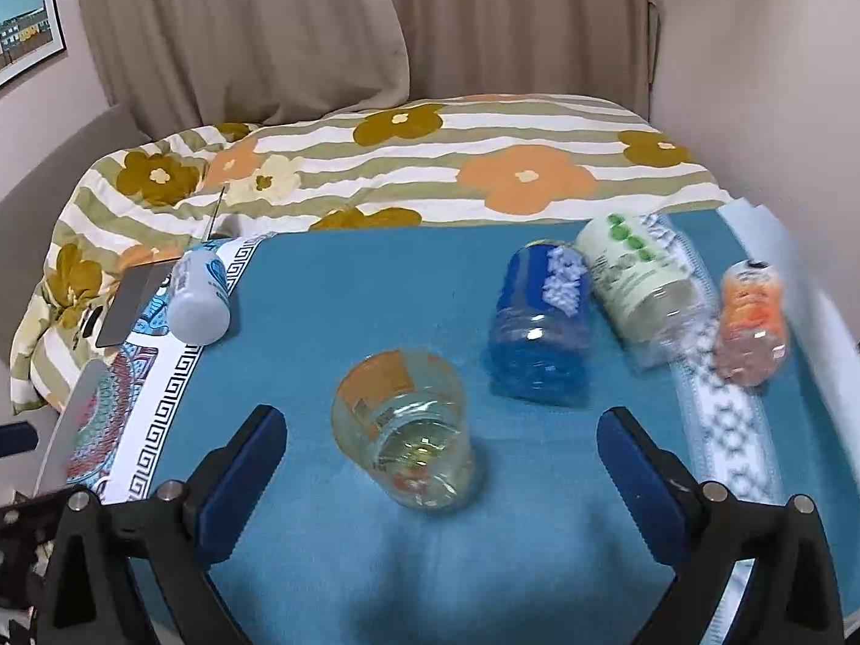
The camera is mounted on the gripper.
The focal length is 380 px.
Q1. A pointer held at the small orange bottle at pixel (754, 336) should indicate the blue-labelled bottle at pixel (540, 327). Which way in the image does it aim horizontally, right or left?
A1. Left.

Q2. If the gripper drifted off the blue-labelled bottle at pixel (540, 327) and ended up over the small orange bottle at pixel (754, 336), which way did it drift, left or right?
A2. Right.

